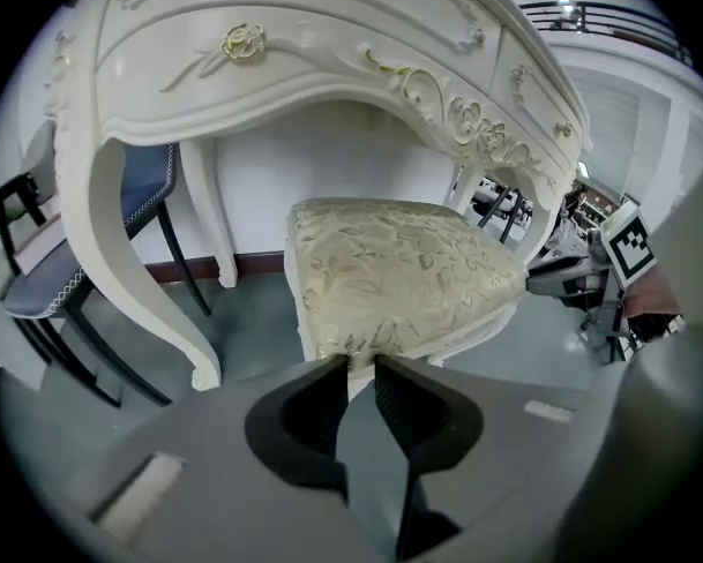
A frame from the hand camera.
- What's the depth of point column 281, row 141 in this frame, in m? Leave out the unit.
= 0.383
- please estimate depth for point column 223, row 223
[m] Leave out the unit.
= 0.450
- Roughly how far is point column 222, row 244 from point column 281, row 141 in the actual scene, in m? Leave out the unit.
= 0.348
